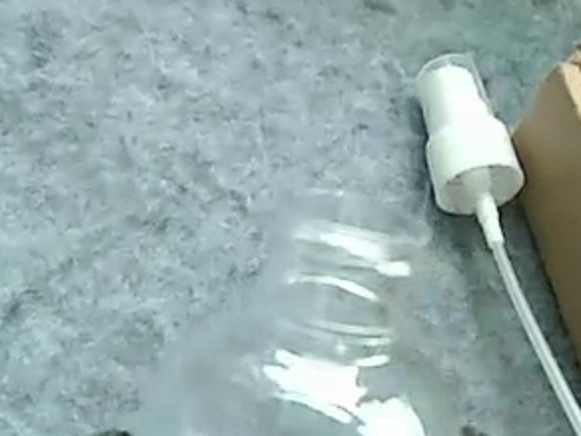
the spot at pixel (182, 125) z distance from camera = 24.7 centimetres
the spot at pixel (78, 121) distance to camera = 24.2 centimetres
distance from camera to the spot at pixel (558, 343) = 23.3 centimetres
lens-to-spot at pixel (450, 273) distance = 23.8 centimetres
